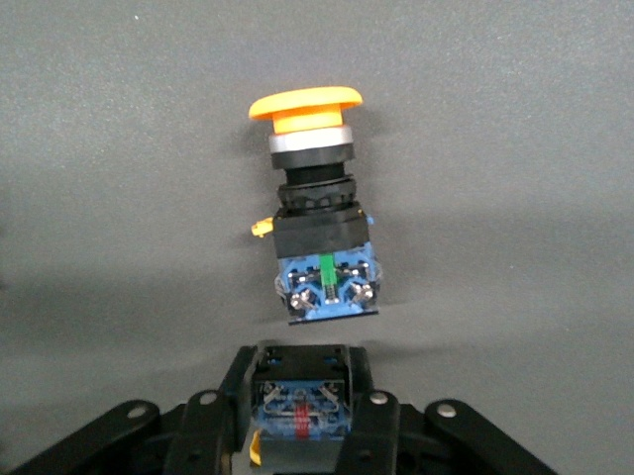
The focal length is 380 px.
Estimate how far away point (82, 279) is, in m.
0.159
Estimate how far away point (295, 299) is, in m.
0.134
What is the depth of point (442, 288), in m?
0.162
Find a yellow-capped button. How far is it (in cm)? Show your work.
Pixel: (313, 108)
Edge pixels: (250, 117), (362, 101)
Span in the image = √((362 − 250)² + (117 − 101)²) = 113 px
Physical span ≈ 3.7 cm
Depth = focal length × physical span ÷ span in the image = 380 × 3.7 ÷ 113 = 12.4 cm
